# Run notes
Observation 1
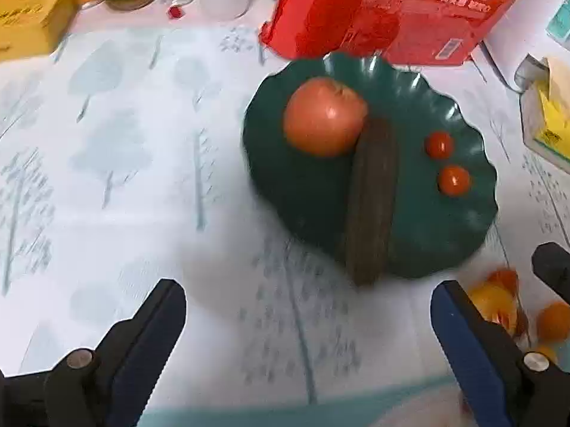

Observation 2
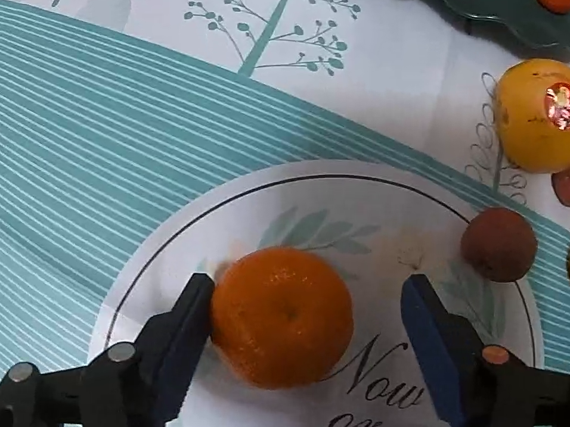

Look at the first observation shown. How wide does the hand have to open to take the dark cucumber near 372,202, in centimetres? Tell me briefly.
Around 3.1 cm, I'd say.
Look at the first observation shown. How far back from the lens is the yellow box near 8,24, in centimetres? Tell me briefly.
Depth: 27.7 cm.
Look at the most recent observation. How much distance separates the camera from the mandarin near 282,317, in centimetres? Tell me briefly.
Somewhere near 9.8 cm.
